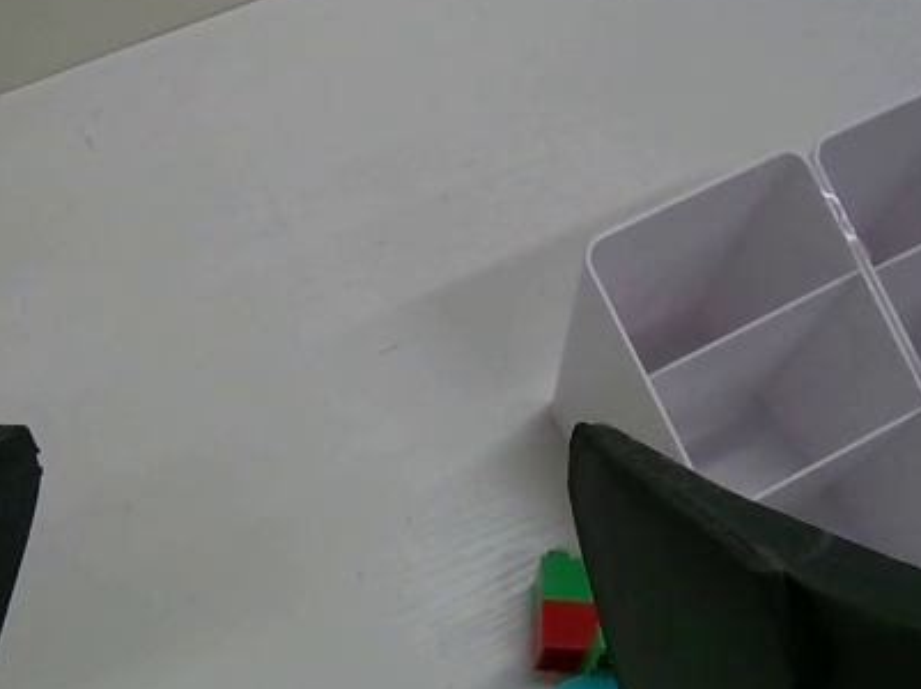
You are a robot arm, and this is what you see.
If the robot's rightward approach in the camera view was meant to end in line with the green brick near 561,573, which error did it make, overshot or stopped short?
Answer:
Stopped short.
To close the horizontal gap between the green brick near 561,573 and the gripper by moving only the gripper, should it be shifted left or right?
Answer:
Right.
